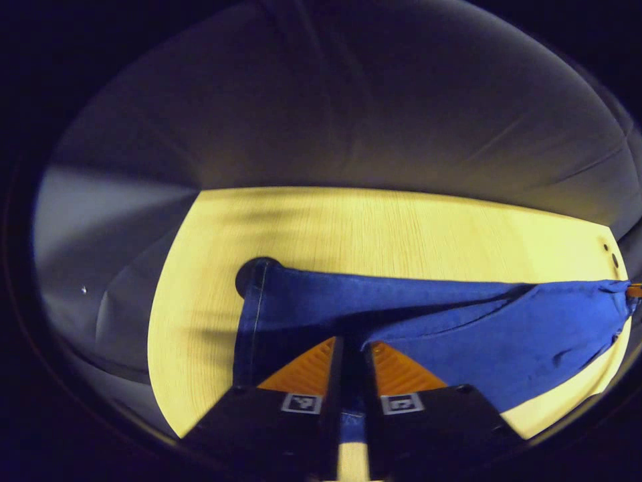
1. Tell me if the table seen at (392, 227) is beyond 9.4 centimetres from the camera. Write 1 for yes and 0 for no.
1
2. depth of point (279, 118)
[cm] Tell me briefly.
13.5 centimetres.
3. How far is the jeans seen at (459, 328) from me, looking through this camera? [cm] Answer in a sentence.
It's about 13.6 centimetres away.
4. What's the distance to point (315, 396) from the camera position? [cm] Answer in a sentence.
Its depth is about 6.8 centimetres.
5. Estimate the true distance between the table seen at (392, 227) and point (298, 99). [cm] Tell me briefly.
16.0 centimetres
